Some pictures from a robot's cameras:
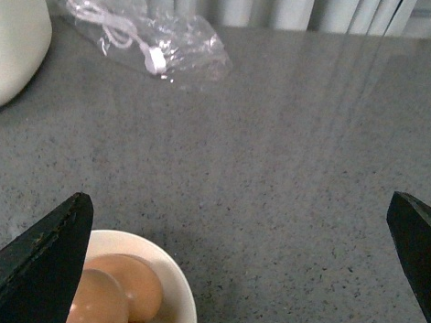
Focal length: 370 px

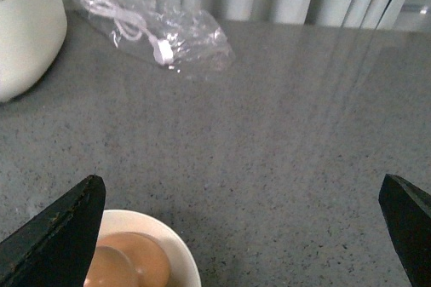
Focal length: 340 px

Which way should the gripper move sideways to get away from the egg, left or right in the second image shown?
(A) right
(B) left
(A)
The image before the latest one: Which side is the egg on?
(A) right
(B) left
(B)
